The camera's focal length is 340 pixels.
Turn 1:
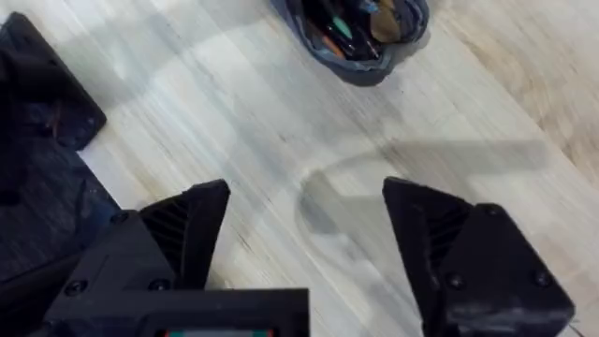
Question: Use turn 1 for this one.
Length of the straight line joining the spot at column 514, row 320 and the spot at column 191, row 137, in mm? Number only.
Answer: 399

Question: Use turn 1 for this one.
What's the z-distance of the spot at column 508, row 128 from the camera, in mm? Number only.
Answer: 348

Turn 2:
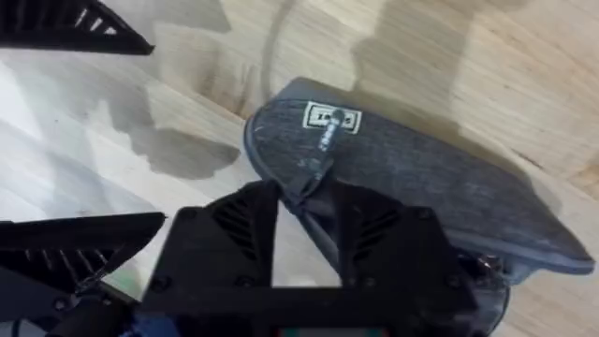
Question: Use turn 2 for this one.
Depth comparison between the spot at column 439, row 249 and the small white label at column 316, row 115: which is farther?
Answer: small white label at column 316, row 115

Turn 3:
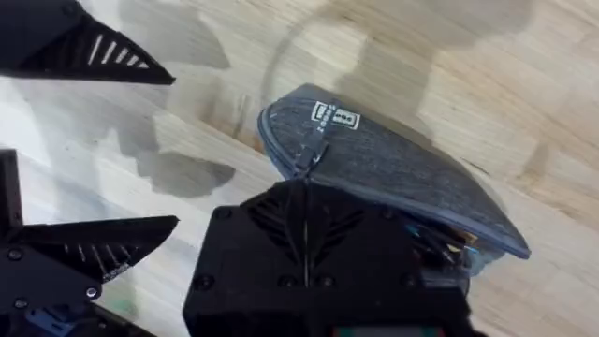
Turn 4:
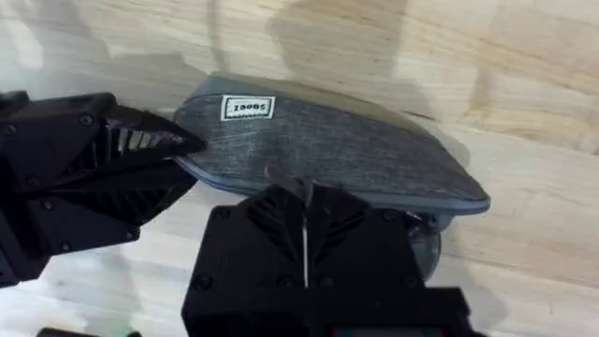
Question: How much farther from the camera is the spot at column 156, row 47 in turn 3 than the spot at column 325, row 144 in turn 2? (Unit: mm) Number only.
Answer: 95

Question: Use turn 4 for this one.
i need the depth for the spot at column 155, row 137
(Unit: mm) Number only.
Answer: 205

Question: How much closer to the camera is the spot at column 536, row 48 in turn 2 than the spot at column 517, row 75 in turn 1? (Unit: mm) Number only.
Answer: 119

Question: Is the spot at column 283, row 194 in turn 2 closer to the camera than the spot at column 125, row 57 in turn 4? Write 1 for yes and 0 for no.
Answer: 1

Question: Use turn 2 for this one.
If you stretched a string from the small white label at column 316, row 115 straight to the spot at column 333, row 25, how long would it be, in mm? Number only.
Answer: 69

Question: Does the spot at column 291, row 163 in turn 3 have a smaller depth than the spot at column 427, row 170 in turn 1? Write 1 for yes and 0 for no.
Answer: 1

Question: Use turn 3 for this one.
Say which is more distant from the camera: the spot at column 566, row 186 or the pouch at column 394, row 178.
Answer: spot at column 566, row 186

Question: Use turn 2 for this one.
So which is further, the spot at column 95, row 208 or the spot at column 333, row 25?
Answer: spot at column 95, row 208

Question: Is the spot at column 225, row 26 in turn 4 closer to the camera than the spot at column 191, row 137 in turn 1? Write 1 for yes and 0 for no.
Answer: 1

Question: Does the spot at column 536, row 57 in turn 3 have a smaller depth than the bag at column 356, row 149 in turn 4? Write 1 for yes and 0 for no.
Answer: 0

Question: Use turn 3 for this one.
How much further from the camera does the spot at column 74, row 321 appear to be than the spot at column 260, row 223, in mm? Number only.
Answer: 280

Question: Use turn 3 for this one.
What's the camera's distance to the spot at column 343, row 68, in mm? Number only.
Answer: 299

